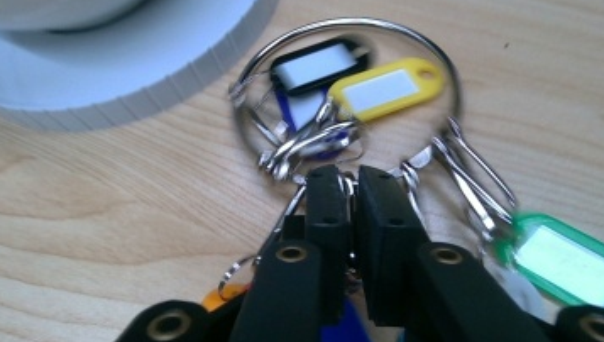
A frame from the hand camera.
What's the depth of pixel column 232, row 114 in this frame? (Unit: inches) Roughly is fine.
6in
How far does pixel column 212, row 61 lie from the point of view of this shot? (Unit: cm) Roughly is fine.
15cm
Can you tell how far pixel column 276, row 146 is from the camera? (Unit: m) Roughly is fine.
0.14m
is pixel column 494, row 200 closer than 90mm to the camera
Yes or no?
No
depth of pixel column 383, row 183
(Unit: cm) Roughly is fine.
9cm
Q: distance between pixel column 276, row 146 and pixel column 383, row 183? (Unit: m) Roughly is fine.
0.06m
